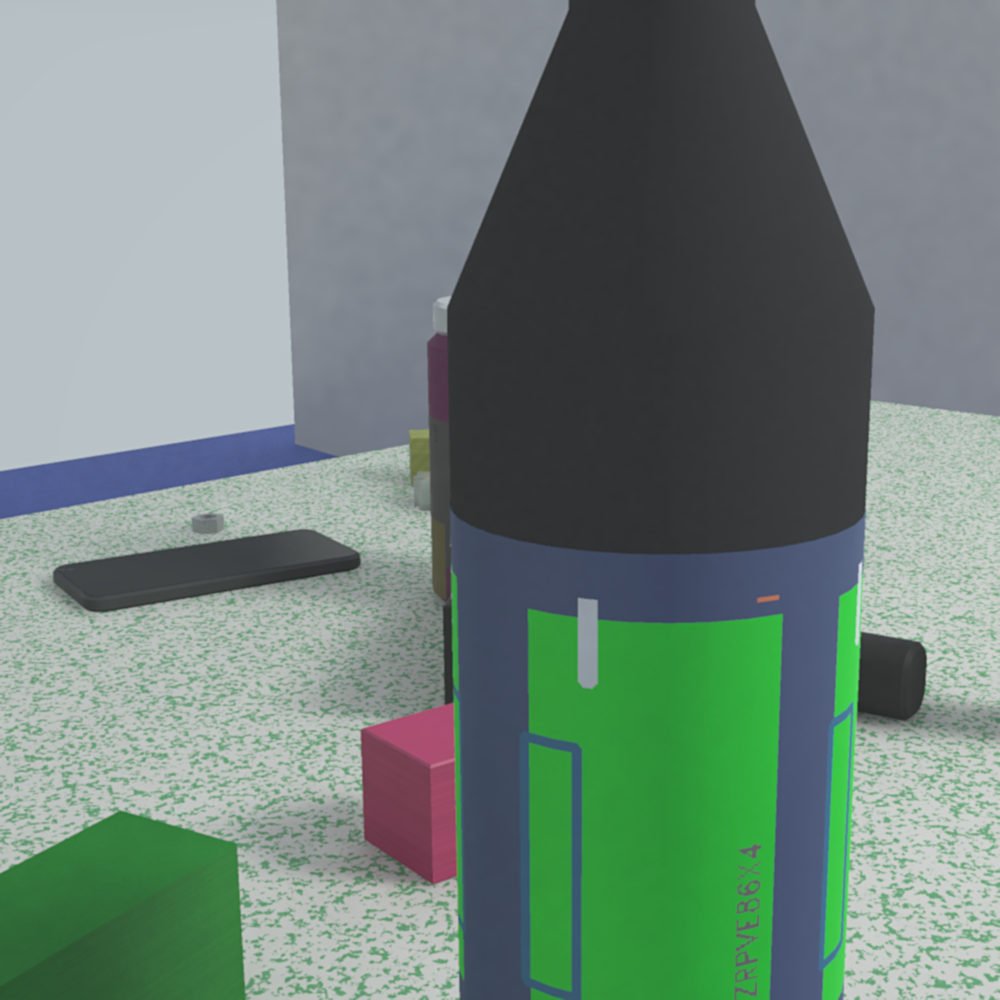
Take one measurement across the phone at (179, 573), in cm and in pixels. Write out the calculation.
Actual size ~ 14.9 cm
Opposite edges: (64, 591), (349, 548)
Size in pixels = sqrt((349 - 64)**2 + (591 - 548)**2) = 288 px
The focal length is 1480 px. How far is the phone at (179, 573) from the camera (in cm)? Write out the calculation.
Distance from the camera = focal length * actual size / size in pixels = 1480 * 14.9 / 288 = 76.6 cm
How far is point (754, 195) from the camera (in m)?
0.235
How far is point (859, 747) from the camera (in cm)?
54.2
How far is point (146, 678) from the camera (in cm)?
62.2
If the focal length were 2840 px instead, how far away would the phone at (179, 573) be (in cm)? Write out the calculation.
Distance from the camera = focal length * actual size / size in pixels = 2840 * 14.9 / 288 = 146.9 cm
